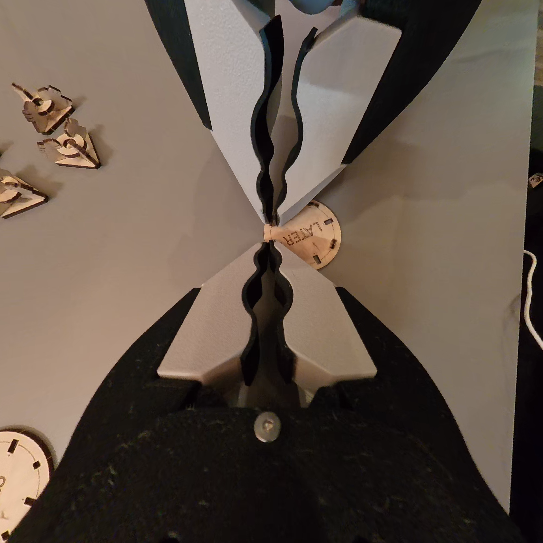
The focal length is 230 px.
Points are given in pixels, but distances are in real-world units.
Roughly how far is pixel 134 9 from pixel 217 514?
1.054 ft

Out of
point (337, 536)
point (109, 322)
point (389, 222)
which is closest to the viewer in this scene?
point (337, 536)

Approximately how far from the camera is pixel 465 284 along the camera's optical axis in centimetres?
15.7

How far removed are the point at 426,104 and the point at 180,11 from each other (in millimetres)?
205

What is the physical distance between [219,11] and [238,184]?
98 millimetres

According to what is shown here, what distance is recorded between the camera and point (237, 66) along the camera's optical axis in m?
0.077

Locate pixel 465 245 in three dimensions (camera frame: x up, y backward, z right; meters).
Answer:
(0.019, -0.163, 0.139)

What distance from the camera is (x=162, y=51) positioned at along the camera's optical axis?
18.4 cm

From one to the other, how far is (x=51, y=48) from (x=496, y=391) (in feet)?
1.317

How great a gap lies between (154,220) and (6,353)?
0.368ft

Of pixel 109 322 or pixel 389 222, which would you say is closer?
pixel 109 322

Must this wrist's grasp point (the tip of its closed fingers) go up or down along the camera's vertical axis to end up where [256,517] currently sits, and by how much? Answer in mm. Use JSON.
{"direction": "down", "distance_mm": 56}

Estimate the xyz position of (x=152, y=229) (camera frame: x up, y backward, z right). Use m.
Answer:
(0.028, -0.152, -0.080)

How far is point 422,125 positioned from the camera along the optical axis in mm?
184

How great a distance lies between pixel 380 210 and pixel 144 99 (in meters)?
0.196

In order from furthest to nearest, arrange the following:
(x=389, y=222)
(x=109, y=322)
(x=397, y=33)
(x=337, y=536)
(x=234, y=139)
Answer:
(x=389, y=222) → (x=109, y=322) → (x=234, y=139) → (x=397, y=33) → (x=337, y=536)

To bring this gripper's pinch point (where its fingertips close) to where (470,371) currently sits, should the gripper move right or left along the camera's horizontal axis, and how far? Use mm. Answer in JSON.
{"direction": "right", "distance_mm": 126}

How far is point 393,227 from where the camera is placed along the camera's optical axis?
0.163m

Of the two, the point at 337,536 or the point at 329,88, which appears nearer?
the point at 337,536

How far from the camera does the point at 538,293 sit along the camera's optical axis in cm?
16.1

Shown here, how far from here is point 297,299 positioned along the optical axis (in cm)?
9.1

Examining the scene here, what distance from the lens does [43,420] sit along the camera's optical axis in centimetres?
12.5

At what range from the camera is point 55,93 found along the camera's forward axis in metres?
0.154

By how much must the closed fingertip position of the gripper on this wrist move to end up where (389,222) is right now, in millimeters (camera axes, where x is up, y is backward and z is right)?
(21, -11, 85)

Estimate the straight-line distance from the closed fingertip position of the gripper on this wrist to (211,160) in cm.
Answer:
8.1

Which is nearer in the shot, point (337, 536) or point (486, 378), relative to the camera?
point (337, 536)

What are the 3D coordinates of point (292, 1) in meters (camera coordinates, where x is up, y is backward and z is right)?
(0.097, -0.082, 0.007)
